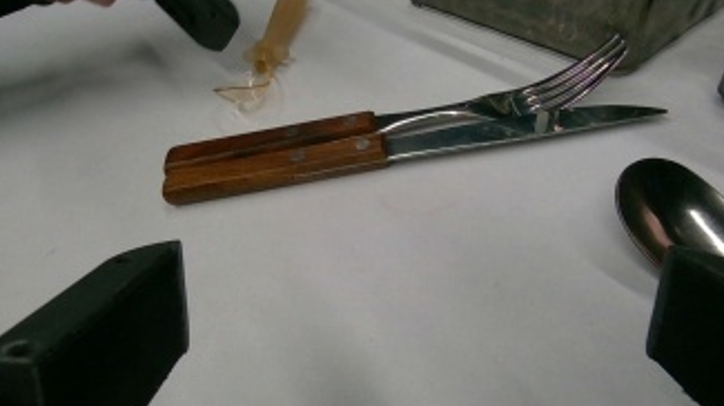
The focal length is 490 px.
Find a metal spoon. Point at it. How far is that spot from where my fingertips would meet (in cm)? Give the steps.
Where the fingertips would meet: at (405, 249), depth: about 11.2 cm
Metal spoon: at (673, 210), depth: about 13.7 cm
Ahead = object depth - fingertip depth = 13.7 - 11.2 = 2.5 cm
Right of the fingertips: about 7.9 cm
Down from the fingertips: about -0.9 cm
Total distance = sqrt(ahead^2 + right^2 + down^2) = sqrt(2.5^2 + 7.9^2 + (-0.9)^2) = 8.3 cm
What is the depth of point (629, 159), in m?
0.175
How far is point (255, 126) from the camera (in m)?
0.240
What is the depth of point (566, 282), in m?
0.147
